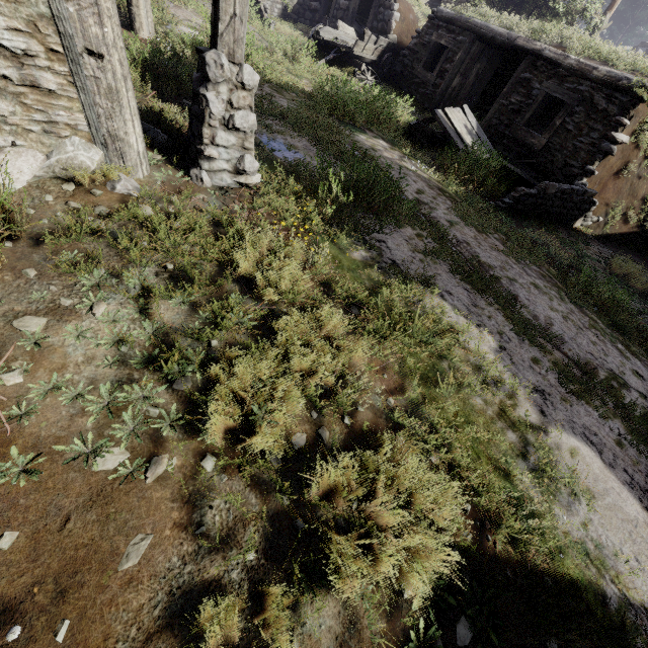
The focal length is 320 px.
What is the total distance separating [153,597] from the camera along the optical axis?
152 cm

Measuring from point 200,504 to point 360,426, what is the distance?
120cm

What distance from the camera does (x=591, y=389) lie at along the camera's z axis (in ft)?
12.1

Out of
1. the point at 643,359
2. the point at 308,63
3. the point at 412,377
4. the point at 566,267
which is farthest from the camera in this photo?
the point at 308,63

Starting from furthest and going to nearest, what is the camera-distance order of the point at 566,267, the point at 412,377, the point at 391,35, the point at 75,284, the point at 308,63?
the point at 391,35
the point at 308,63
the point at 566,267
the point at 412,377
the point at 75,284

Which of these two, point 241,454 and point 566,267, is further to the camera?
point 566,267

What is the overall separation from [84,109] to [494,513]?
486 centimetres

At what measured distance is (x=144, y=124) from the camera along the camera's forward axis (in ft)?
13.2

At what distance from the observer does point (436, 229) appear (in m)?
5.07

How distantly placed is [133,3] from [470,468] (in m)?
9.69

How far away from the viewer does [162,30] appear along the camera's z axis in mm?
7234

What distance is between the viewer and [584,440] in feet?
9.82

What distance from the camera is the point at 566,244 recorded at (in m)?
7.40

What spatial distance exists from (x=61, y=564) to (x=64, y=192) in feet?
10.1

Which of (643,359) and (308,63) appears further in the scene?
(308,63)

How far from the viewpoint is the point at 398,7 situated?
13.0 metres

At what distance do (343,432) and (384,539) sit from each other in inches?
28.1

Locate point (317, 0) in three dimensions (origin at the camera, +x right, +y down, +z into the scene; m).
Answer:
(-0.32, -15.65, 15.67)

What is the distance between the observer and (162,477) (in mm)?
1840

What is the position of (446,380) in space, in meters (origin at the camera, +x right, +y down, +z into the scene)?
(1.15, 0.53, 3.05)

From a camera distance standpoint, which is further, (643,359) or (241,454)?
(643,359)

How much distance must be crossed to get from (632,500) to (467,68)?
13558 mm

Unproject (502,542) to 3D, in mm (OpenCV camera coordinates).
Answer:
(1253, 1530, 2271)
